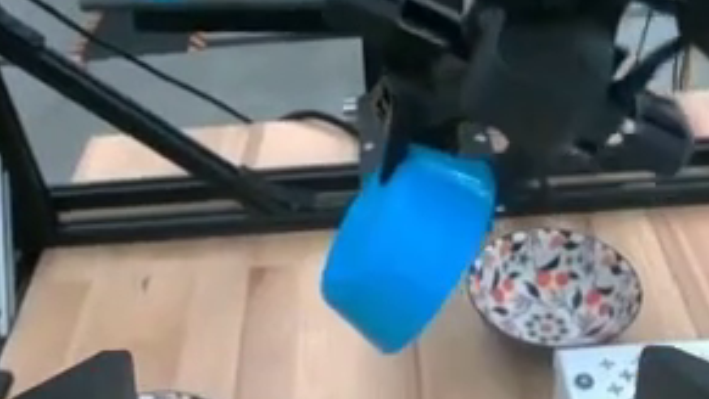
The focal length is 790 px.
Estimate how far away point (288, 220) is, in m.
0.71
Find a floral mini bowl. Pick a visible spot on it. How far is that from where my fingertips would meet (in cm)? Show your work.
Where the fingertips would meet: pixel (393, 380), depth ≈ 10.9 cm
Floral mini bowl: pixel (556, 281), depth ≈ 60.6 cm
Forward = object depth − fingertip depth = 60.6 − 10.9 = 49.7 cm
Right of the fingertips ≈ 17.4 cm
Down from the fingertips ≈ 0.8 cm
Distance = √(forward² + right² + down²) = √(49.7² + 17.4² + 0.8²) = 52.7 cm
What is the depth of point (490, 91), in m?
0.32
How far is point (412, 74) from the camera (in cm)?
36.9
